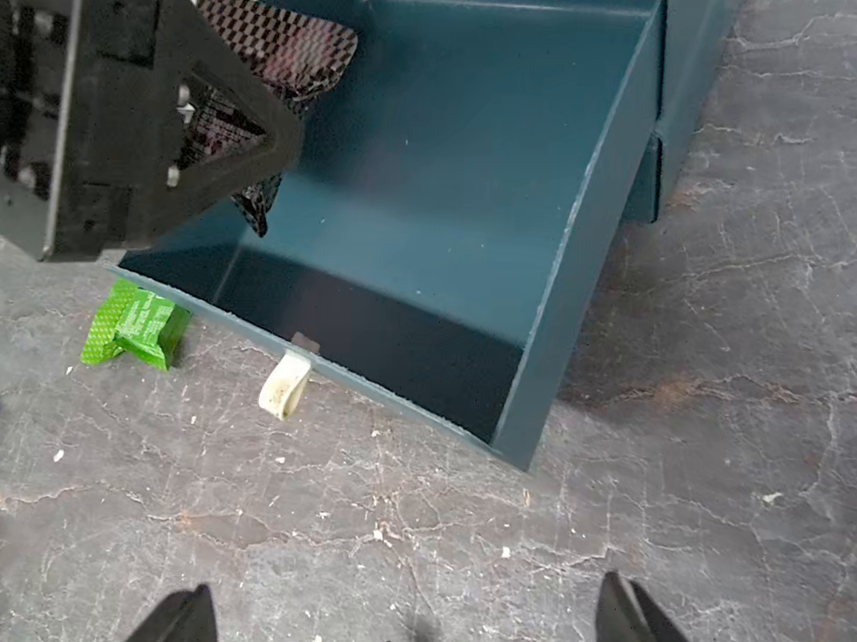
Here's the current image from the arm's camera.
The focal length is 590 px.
* **forward distance from the gripper tips along the gripper's axis to the pulled-out dark teal-blue drawer at 451,199:** 19.9 centimeters.
* **vertical gripper jog to the pulled-out dark teal-blue drawer at 451,199 in wrist frame:** Up by 0.6 centimeters.
* **sideways alignment to the pulled-out dark teal-blue drawer at 451,199:** Right by 2.3 centimeters.
